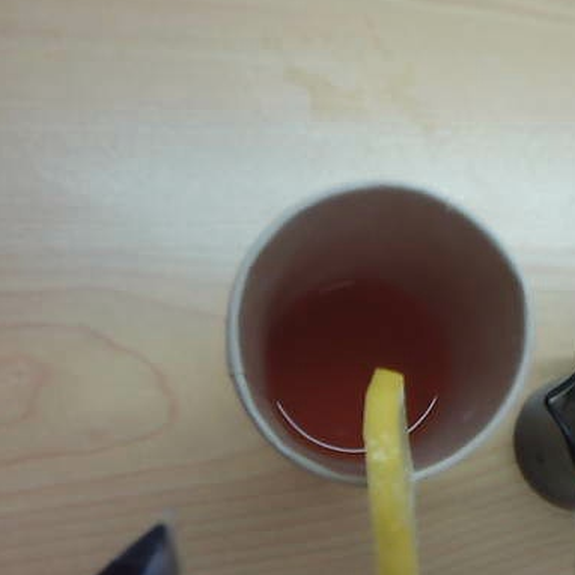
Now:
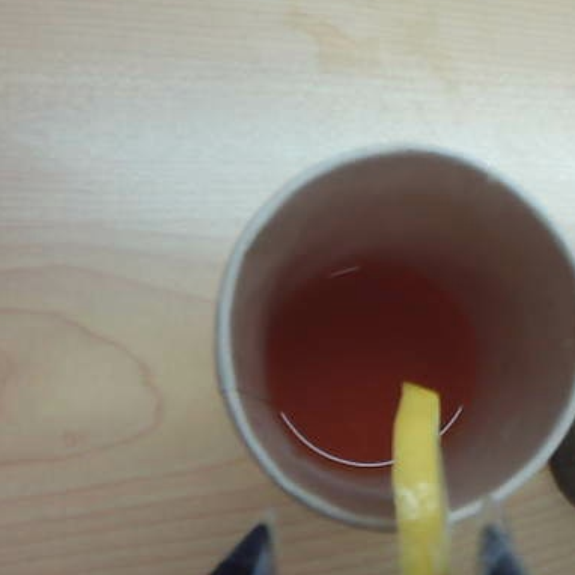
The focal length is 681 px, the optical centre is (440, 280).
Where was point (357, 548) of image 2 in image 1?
[345, 532]
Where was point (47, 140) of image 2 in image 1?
[77, 180]
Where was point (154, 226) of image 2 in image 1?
[168, 252]
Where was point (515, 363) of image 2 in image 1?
[475, 360]
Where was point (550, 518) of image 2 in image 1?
[516, 506]
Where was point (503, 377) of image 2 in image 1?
[466, 373]
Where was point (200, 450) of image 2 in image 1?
[208, 446]
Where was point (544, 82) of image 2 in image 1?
[509, 124]
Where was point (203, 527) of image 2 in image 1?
[211, 513]
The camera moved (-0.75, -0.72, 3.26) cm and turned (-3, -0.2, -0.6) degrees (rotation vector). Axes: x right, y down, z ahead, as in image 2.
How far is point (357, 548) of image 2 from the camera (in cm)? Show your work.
Same point in image 1: (345, 532)
Lens distortion: small
Corrected for the turn = (345, 532) rotated by (3, 0.2, 0.6) degrees = (347, 491)
Disparity in y = 491 - 548 = -57 px
Pixels from centre = 491 - 280 = 211 px
Depth = (focal length * move down - pixels from centre * move ahead) / disparity = (681 * (-0.72) - 211 * 3.26) / (-57) = (-490.32 - 687.86) / (-57) = -1178.18 / (-57) = 20.7 cm
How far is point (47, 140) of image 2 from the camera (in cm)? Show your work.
Same point in image 1: (77, 180)
Lens distortion: small
Corrected for the turn = (77, 180) rotated by (3, 0.2, 0.6) degrees = (78, 140)
Disparity in x = 78 - 47 = 31 px
Pixels from centre = 78 - 440 = -362 px
Depth = (focal length * move right - pixels from centre * move ahead) / disparity = (681 * (-0.75) - (-362) * 3.26) / 31 = (-510.75 - (-1180.12)) / 31 = 669.37 / 31 = 21.6 cm
